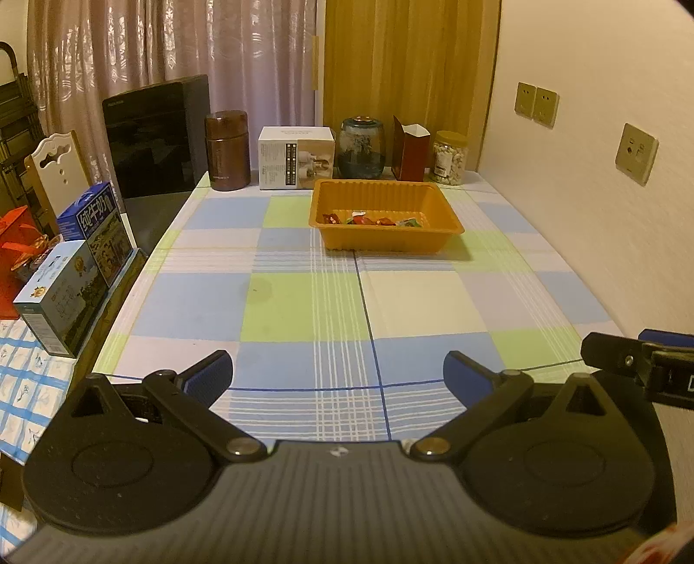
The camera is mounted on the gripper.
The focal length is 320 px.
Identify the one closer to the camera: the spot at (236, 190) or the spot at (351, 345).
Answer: the spot at (351, 345)
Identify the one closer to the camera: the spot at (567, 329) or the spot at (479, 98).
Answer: the spot at (567, 329)
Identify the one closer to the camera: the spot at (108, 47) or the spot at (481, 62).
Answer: the spot at (481, 62)
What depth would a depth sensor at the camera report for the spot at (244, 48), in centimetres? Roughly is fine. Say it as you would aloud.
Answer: one hundred twenty-nine centimetres
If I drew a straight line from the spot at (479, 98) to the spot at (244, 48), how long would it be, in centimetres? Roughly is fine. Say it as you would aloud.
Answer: one hundred nineteen centimetres
